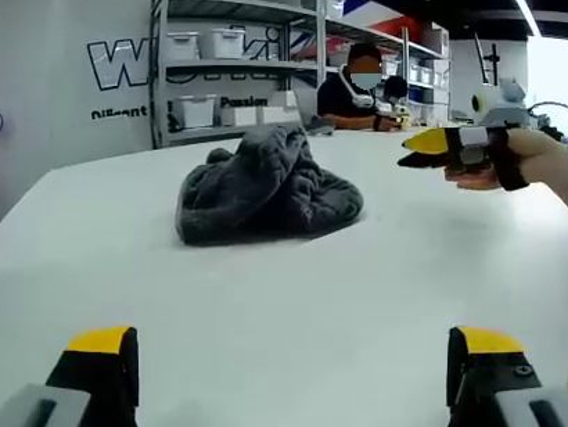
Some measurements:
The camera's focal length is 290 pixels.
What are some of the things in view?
Grey cloth, white table, shelves, storage bins, a person, yellow-tipped grippers
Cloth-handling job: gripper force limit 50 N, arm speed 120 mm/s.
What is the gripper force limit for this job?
The gripper force limit is 50 N.
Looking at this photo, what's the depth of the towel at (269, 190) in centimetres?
31 centimeters
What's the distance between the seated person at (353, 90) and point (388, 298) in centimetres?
163 centimeters
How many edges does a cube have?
Twelve edges
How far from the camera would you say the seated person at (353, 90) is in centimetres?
160 centimeters
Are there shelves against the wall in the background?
Yes, there are
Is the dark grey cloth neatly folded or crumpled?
Crumpled in a heap
